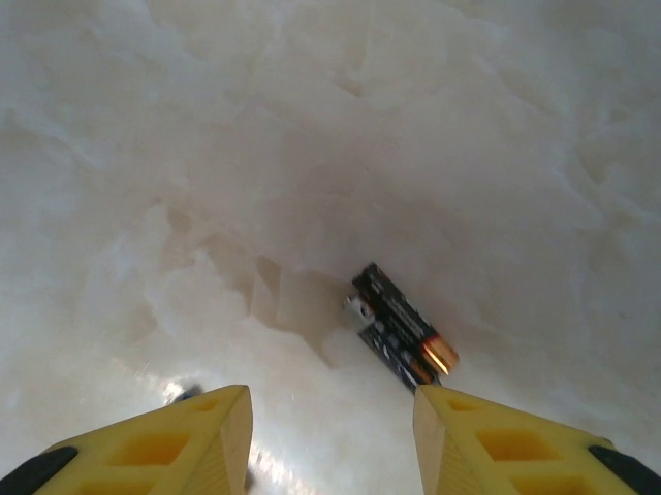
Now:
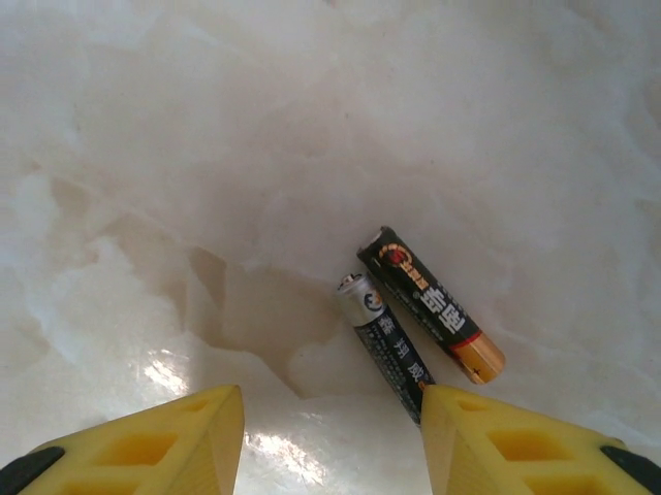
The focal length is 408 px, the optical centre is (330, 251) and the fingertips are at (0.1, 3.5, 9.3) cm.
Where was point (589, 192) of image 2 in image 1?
[540, 222]
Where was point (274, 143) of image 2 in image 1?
[316, 187]
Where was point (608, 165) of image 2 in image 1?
[554, 203]
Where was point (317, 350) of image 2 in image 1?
[342, 333]
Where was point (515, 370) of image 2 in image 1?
[489, 354]
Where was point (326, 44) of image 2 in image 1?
[354, 121]
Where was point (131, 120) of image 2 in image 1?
[223, 170]
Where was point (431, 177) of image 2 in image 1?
[425, 210]
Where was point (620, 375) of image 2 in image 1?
[572, 361]
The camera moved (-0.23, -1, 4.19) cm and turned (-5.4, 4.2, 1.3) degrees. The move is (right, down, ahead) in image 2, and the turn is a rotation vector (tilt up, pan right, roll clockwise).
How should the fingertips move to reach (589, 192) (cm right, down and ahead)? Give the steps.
Same point in image 1: (540, 222)
Lens distortion: small
With the camera's turn undone = (540, 222) rotated by (5.4, -4.2, -1.3) degrees = (505, 180)
Parallax in x = 505 − 589 = -84 px
Pixels from centre = 505 − 330 = 175 px
Depth = (focal length × move right − pixels from centre × move ahead) / parallax = (408 × (-0.23) − 175 × 4.19) / (-84) = (-93.84 − 733.25) / (-84) = -827.09 / (-84) = 9.8 cm
Right of the camera = (x − centre x) × depth / focal length = (589 − 330) × 9.8 / 408 = 6.2 cm
Down from the camera = (y − centre y) × depth / focal length = (192 − 251) × 9.8 / 408 = -1.4 cm
From the fingertips = (right, down, depth) − fingertips = (6.2, -1.4, 9.8) − (0.1, 3.5, 9.3) = (6.1, -4.9, 0.5) cm
Between the fingers? no
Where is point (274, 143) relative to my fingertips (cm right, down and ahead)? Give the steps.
Same point in image 1: (316, 187)
Lens distortion: small
With the camera's turn undone = (316, 187) rotated by (5.4, -4.2, -1.3) degrees = (283, 147)
Parallax in x = 283 − 274 = 9 px, too small to triangulate
Depth ≈ 9.5 cm
Right of the camera = (x − centre x) × depth / focal length = (274 − 330) × 9.5 / 408 = -1.3 cm
Down from the camera = (y − centre y) × depth / focal length = (143 − 251) × 9.5 / 408 = -2.5 cm
From the fingertips = (right, down, depth) − fingertips = (-1.3, -2.5, 9.5) − (0.1, 3.5, 9.3) = (-1.4, -6.0, 0.2) cm
Between the fingers? no
